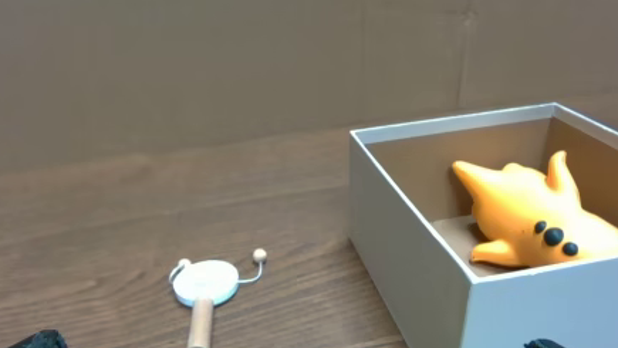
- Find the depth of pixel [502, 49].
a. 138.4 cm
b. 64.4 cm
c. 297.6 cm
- b
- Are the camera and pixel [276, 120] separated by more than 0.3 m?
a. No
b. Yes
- b
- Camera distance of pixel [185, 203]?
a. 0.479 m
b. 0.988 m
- a
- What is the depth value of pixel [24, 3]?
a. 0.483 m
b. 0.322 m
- a
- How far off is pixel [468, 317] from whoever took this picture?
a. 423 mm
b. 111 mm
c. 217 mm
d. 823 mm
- c
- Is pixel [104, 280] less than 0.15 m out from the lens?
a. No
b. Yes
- a
